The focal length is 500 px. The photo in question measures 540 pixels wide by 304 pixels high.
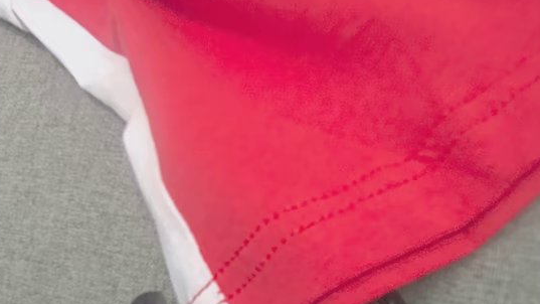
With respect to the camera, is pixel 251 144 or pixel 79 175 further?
pixel 79 175

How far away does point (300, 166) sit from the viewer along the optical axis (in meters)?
0.102

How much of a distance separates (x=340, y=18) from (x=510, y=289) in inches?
2.58

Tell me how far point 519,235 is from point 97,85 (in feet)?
0.385

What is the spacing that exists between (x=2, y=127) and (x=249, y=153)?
11.4 centimetres

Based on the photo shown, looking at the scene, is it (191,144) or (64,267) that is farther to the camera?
(64,267)

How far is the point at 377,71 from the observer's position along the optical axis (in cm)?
10.9

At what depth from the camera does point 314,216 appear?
9.3 cm

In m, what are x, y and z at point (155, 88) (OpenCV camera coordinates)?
(-0.027, -0.014, 0.121)

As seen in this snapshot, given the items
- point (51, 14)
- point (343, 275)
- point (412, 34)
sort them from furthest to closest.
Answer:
point (51, 14)
point (412, 34)
point (343, 275)

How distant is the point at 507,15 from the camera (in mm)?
103

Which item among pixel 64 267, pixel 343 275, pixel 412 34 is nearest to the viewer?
pixel 343 275

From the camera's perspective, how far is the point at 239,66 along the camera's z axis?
0.126 m

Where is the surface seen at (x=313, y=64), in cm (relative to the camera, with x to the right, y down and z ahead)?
(0.9, -1.9, 11.8)

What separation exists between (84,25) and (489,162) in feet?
0.406

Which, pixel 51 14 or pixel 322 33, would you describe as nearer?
pixel 322 33

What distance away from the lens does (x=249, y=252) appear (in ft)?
0.303

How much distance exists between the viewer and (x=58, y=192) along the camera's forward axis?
0.148 m

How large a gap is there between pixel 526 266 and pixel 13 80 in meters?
0.178

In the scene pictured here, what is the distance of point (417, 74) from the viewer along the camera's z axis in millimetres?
105

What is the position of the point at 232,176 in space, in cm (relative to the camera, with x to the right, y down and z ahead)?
(-0.8, 0.5, 10.1)

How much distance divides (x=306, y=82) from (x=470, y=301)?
0.194 ft

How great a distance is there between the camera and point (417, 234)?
90 mm
